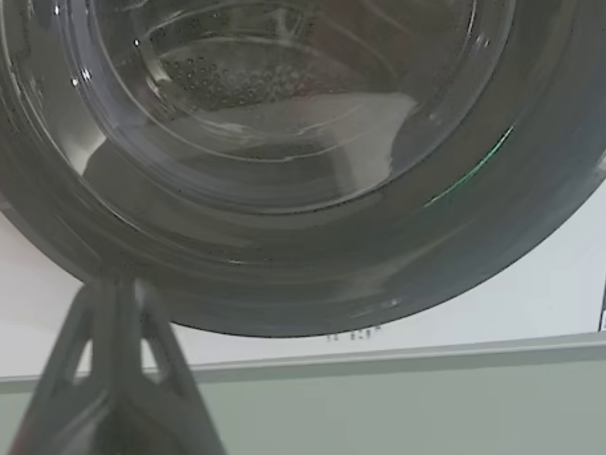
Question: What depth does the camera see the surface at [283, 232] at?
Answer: 529mm from the camera.

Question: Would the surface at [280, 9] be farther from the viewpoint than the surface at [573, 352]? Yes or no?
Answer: No

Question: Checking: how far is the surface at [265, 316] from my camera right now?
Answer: Depth: 544mm.

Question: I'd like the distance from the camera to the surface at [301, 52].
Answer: Its depth is about 512mm.

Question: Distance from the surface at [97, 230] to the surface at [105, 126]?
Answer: Approximately 87mm.

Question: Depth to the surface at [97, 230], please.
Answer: Looks like 501mm.

